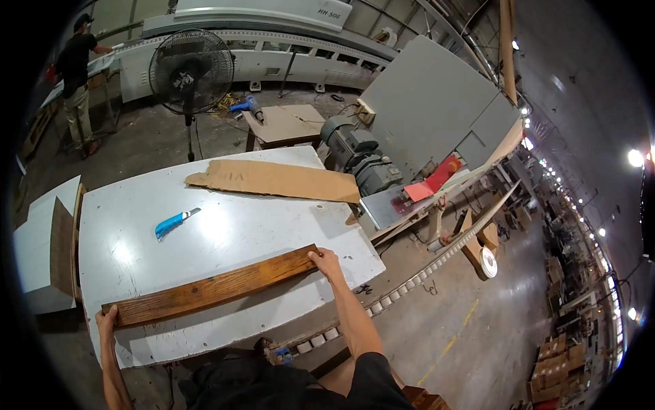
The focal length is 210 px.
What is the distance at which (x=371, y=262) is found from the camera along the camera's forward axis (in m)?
0.809

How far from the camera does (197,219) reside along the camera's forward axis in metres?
0.610

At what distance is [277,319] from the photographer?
55.3 centimetres

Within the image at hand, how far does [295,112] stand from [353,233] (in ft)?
3.434

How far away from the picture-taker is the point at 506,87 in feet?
4.907

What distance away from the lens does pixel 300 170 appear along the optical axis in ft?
2.945

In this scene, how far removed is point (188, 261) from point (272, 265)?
28.3 cm

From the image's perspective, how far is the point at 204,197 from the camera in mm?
664

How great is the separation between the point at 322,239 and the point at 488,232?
124.37 inches

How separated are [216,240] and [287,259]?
9.88 inches

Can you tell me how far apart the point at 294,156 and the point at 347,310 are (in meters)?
0.731

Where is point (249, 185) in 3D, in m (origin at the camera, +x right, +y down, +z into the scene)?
(-0.329, -0.079, 0.750)

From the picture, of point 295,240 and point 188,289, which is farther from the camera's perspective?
point 295,240

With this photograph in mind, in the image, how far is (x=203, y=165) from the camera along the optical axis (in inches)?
28.70

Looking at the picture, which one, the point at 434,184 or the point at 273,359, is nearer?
the point at 273,359

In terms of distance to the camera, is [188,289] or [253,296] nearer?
[188,289]

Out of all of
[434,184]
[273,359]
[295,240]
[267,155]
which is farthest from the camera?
[434,184]

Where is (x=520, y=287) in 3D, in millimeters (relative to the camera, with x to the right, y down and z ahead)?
(3691, 1624, 2790)

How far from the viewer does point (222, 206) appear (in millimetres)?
683

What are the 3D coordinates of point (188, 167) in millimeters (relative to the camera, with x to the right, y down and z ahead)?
(-605, -159, 700)

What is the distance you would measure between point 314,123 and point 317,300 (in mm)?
1191

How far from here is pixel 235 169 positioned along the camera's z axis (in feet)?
2.507

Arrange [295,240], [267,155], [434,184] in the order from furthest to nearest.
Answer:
[434,184], [267,155], [295,240]
